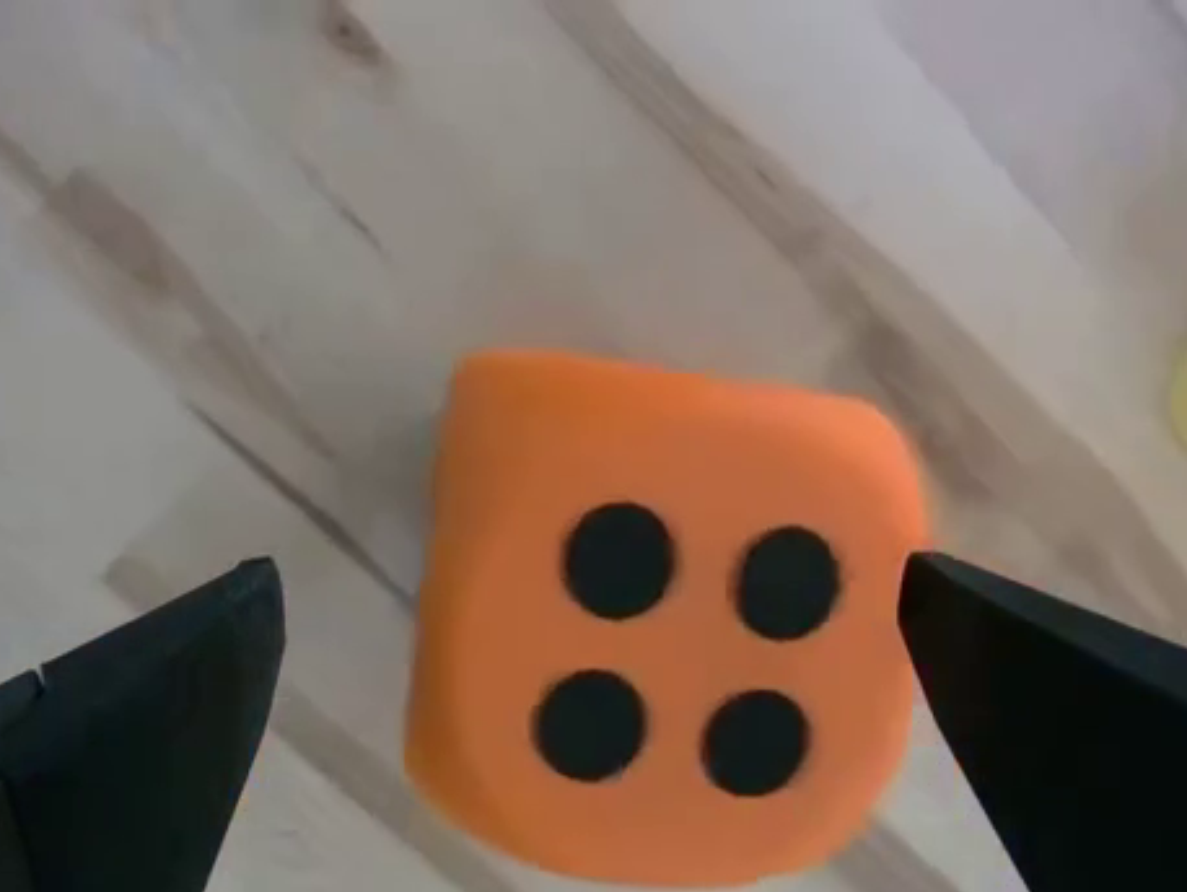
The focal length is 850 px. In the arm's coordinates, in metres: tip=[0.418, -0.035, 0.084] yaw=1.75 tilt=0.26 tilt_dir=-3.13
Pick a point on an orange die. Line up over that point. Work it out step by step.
Orange die: at (662, 675)
Going straight down, the gripper lands at: (605, 585)
Error right in the picture ≈ 0.009 m
Error up in the picture ≈ -0.014 m
Picture right, in the arm's axes = (cos(yaw), sin(yaw)) = (cos(1.75), sin(1.75)) = (-0.178, 0.984)
Picture up, in the arm's axes = (-sin(yaw), cos(yaw)) = (-0.984, -0.178)
Move = error right × picture right + error up × picture up = 0.009 × (-0.178, 0.984) + (-0.014) × (-0.984, -0.178) = (0.012, 0.011) m
Goal = tip + move = (0.418, -0.035) + (0.012, 0.011) = (0.430, -0.024) m
Distance to move = √(0.012² + 0.011²) = 0.016 m
Already lined up (within 0.02 m)? 0.016 < 0.02, so yes
